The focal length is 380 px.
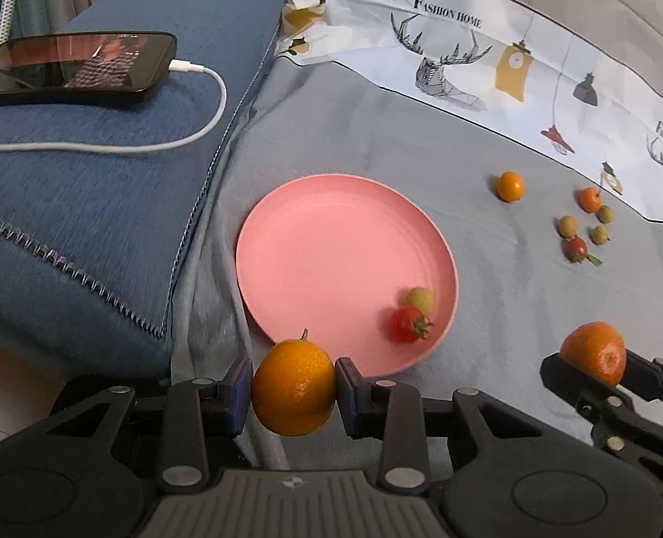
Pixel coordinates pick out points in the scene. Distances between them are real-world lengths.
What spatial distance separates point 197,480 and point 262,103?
0.453m

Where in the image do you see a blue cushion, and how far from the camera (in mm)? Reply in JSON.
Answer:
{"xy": [76, 199], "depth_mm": 169}

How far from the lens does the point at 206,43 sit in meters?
0.280

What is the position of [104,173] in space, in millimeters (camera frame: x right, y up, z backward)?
(-128, 56, -184)

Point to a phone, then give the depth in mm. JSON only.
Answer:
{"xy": [68, 66], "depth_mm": 181}

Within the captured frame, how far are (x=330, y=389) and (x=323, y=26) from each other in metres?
0.623

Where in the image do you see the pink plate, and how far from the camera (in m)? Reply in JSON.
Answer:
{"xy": [332, 250], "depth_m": 0.350}

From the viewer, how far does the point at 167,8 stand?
268mm

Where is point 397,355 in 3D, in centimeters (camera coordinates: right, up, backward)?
(5.6, -7.2, -31.0)

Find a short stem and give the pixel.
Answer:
[305, 334]

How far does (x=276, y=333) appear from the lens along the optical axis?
287 mm

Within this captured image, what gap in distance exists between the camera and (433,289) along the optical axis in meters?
0.348

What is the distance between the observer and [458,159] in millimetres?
472

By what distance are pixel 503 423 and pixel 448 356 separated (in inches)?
10.17

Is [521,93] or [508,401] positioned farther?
[521,93]

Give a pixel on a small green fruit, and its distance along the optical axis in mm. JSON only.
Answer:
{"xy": [420, 296], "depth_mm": 327}

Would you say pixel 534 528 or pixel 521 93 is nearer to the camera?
pixel 534 528

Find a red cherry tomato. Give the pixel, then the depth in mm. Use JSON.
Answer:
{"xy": [407, 323], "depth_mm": 315}

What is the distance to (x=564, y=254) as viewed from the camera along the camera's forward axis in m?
0.435

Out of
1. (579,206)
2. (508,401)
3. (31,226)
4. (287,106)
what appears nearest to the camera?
(31,226)

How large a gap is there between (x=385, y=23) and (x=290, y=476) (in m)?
0.702

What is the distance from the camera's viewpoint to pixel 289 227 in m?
0.348

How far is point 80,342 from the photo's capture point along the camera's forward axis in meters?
0.162
